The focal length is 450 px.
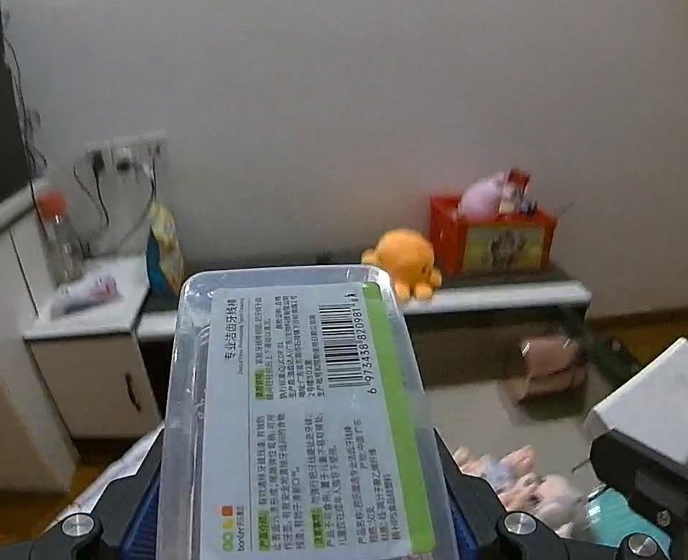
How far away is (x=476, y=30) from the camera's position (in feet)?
3.570

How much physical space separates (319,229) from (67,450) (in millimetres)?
954

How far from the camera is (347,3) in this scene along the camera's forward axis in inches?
39.76

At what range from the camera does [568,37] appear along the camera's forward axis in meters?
1.123

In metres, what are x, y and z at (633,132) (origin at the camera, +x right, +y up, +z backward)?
(1.049, 0.547, -1.292)

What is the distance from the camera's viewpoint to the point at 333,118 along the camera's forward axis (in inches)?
45.09

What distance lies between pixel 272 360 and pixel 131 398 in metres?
1.046

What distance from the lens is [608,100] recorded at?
1230 millimetres

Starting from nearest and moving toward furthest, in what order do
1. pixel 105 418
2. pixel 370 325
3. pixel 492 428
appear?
pixel 370 325
pixel 492 428
pixel 105 418

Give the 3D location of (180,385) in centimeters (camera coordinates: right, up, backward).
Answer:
(-3.6, -2.3, -9.3)

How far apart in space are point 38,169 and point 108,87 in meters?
0.318

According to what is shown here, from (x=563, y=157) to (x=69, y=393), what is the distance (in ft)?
5.290

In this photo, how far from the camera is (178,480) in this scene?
3.05 inches

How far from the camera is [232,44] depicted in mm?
1011

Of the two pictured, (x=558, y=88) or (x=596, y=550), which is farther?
(x=558, y=88)

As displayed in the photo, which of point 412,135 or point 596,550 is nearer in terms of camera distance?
point 596,550

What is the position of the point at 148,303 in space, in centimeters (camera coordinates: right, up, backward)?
(-48.3, -5.4, -102.7)

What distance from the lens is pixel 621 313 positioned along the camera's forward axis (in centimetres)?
163.6

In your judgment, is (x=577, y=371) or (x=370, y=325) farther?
(x=577, y=371)

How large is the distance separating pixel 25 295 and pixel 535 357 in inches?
42.58

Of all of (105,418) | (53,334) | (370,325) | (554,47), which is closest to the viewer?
(370,325)

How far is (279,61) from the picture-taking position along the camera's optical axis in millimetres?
1054

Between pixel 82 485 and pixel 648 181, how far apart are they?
214.1 centimetres
